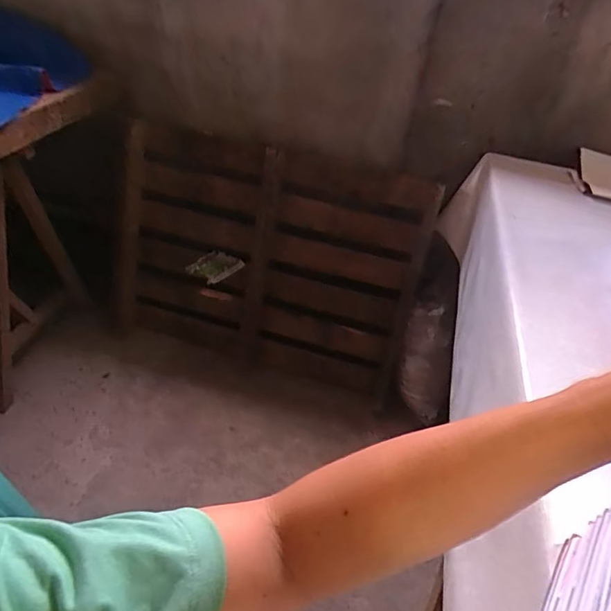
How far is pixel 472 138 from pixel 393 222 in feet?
1.00

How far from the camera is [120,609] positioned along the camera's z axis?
0.686 ft

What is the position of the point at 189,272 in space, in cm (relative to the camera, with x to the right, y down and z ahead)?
(-37.8, -10.7, 151.6)

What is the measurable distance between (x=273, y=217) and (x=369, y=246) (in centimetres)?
30.7

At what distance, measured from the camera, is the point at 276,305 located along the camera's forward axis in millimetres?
1524

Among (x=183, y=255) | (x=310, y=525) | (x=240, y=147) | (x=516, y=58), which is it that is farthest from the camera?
(x=183, y=255)

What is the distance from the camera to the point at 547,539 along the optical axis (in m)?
0.43

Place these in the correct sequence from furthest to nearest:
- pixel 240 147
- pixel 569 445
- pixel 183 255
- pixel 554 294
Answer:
pixel 183 255 → pixel 240 147 → pixel 554 294 → pixel 569 445

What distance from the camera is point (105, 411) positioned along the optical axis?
4.671 ft

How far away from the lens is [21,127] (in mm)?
1069

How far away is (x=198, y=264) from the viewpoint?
4.935ft

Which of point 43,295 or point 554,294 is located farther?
point 43,295

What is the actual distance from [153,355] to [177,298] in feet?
0.65

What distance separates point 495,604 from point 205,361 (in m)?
1.18

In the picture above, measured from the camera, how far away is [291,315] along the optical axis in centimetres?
152.1

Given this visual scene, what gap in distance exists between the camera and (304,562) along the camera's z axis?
26.1 cm

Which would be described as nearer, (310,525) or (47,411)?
(310,525)

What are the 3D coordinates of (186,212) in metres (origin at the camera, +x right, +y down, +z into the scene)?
(-0.375, -0.292, 1.458)

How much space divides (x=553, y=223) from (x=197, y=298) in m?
1.06

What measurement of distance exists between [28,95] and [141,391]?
33.90 inches

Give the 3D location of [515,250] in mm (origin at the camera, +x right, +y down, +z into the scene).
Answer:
(433, -114, 960)

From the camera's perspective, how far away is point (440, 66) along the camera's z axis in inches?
44.60
